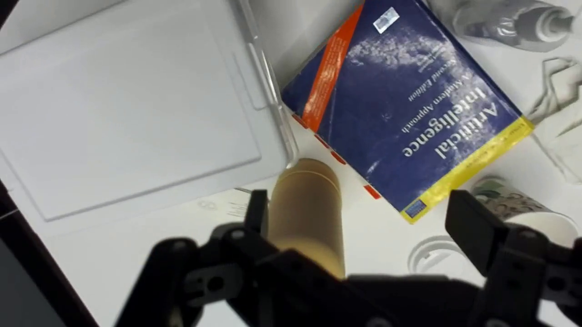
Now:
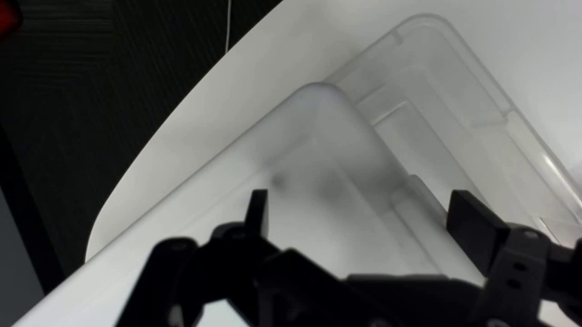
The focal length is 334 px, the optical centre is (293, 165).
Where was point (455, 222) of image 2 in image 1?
on the gripper
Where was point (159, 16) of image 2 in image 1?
out of view
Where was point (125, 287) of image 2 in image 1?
out of view
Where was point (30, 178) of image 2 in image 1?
out of view
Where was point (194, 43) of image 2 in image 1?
out of view
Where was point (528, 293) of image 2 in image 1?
on the gripper
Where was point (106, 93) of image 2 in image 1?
out of view
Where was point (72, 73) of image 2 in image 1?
out of view
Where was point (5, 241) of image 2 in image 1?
out of view
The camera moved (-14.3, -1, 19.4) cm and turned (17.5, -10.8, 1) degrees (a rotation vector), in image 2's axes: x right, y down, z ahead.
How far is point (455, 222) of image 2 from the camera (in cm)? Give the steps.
Same point in image 1: it moves with the camera, so can't triangulate
Depth by eye: about 15.2 cm
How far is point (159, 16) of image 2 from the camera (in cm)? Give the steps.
Same point in image 1: out of view, so can't triangulate
Depth by eye: about 123.5 cm
